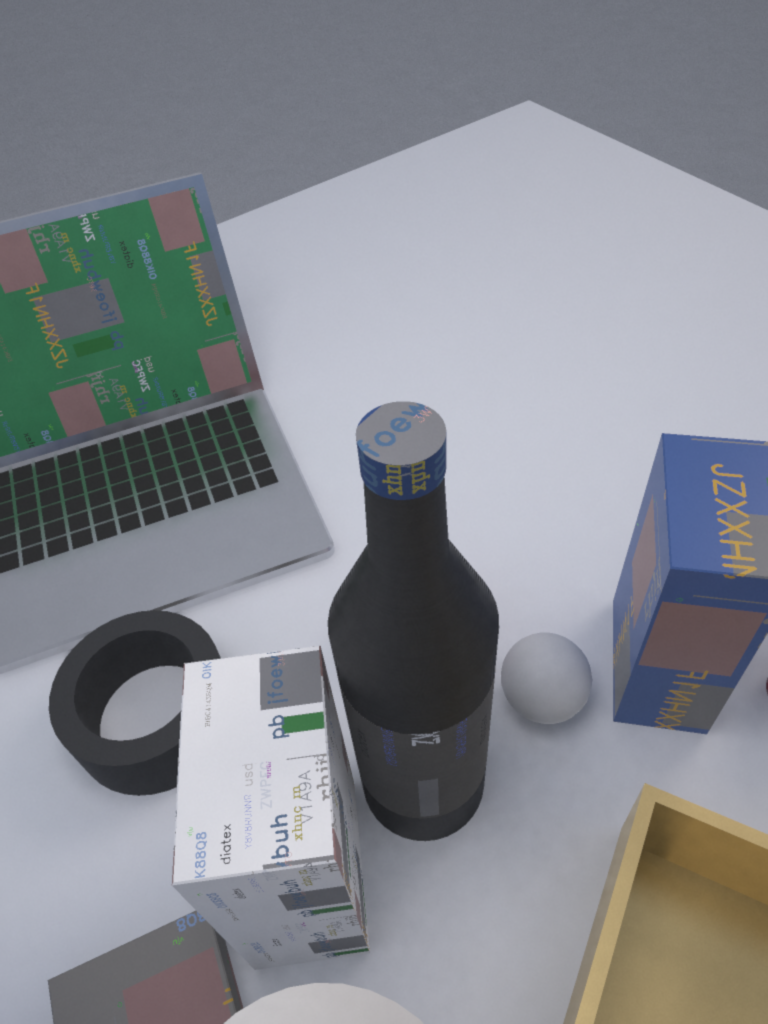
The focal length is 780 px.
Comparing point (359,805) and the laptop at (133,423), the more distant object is the laptop at (133,423).
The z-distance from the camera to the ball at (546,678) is 47 cm.
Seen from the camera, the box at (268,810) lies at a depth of 31 cm.
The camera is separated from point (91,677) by 51 cm.
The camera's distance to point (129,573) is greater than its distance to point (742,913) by 16 cm.
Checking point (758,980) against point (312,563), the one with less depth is point (758,980).
